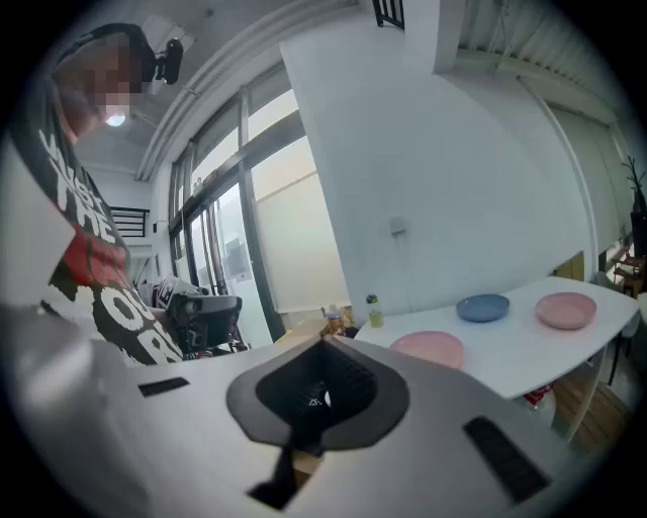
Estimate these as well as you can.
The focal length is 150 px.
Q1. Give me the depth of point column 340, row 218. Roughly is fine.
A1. Somewhere near 0.9 meters.

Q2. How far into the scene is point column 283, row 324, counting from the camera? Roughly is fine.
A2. Close to 1.5 meters.

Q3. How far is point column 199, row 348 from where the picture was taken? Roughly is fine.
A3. It's about 0.2 meters away.

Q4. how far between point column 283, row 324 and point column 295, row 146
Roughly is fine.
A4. Looks like 1.9 meters.

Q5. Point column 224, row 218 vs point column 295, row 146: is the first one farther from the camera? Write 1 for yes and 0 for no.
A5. 1

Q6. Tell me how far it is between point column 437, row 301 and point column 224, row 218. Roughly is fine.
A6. Close to 2.3 meters.

